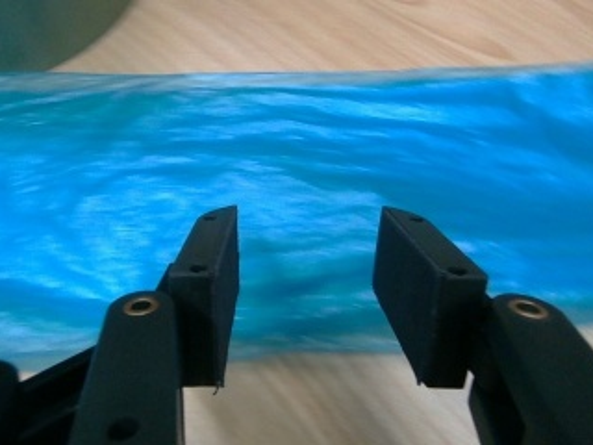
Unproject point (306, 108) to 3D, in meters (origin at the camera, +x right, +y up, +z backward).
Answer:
(0.004, 0.048, -0.170)

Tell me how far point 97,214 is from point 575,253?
17.3 cm

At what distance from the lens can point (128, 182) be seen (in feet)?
0.483

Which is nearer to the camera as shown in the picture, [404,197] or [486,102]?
[404,197]

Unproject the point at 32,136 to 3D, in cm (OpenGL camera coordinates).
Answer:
(-10.5, 3.4, -15.2)

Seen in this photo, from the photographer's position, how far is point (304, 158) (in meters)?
0.159

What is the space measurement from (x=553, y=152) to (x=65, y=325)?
19.4cm

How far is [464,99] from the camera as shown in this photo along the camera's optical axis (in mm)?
179

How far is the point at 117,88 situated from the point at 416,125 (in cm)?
12.7

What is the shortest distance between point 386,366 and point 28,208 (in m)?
0.135

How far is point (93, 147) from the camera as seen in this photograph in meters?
0.152

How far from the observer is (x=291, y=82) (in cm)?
17.6

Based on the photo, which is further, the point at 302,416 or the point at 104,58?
the point at 104,58

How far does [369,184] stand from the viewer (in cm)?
15.7

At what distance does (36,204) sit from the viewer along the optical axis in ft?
0.458

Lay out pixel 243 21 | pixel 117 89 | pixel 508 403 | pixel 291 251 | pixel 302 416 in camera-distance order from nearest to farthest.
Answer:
pixel 508 403 < pixel 302 416 < pixel 291 251 < pixel 117 89 < pixel 243 21

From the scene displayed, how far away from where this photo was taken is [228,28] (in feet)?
0.616

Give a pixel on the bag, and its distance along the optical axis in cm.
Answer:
(293, 158), 15.8 cm
